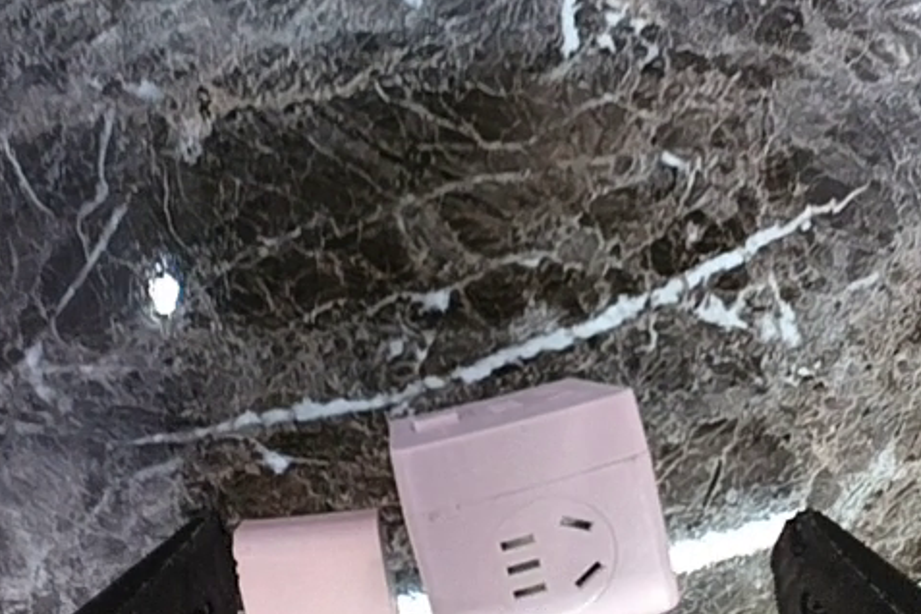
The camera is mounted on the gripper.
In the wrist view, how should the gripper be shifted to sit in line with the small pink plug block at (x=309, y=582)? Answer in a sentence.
The sideways and vertical offset from the gripper's axis to the small pink plug block at (x=309, y=582) is 5.4 centimetres left and 6.8 centimetres down.
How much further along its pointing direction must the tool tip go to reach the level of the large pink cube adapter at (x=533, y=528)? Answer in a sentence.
The along-axis distance from the fingertips to the large pink cube adapter at (x=533, y=528) works out to 3.5 centimetres.
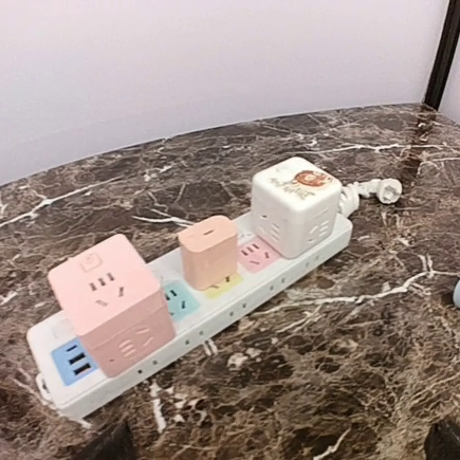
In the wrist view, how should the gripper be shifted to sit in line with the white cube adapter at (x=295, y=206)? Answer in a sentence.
The sideways and vertical offset from the gripper's axis to the white cube adapter at (x=295, y=206) is 0.9 centimetres right and 1.2 centimetres up.
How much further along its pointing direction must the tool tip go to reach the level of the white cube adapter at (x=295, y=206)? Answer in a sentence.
The along-axis distance from the fingertips to the white cube adapter at (x=295, y=206) works out to 19.3 centimetres.
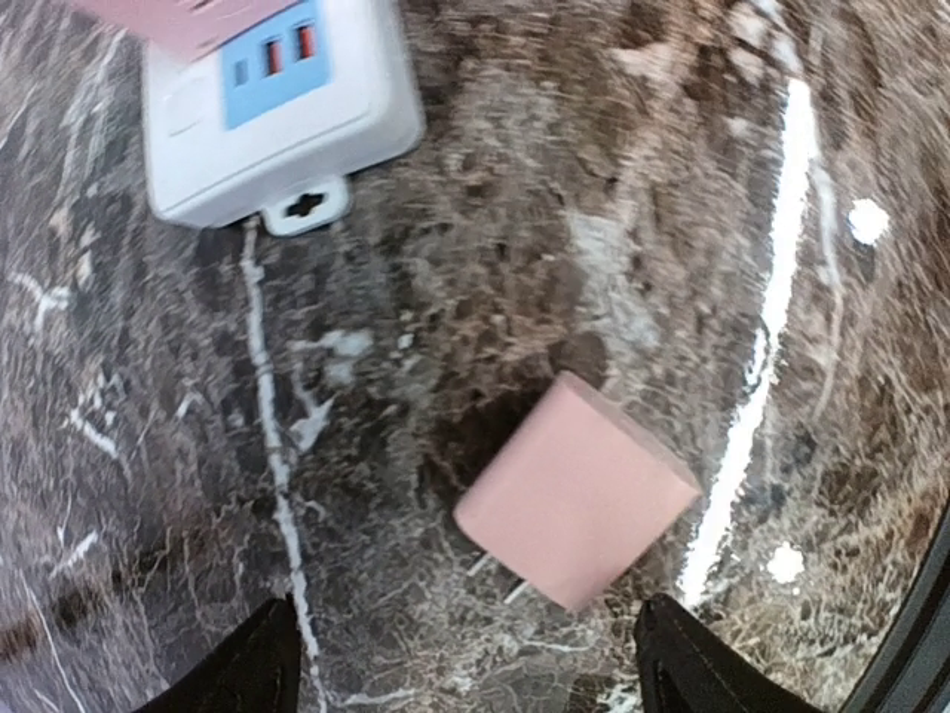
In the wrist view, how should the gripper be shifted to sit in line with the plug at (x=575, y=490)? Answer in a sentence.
The sideways and vertical offset from the gripper's axis to the plug at (x=575, y=490) is 2.2 centimetres right and 1.7 centimetres up.
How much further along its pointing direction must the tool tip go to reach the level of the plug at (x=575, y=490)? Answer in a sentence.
The along-axis distance from the fingertips to the plug at (x=575, y=490) works out to 2.3 centimetres.
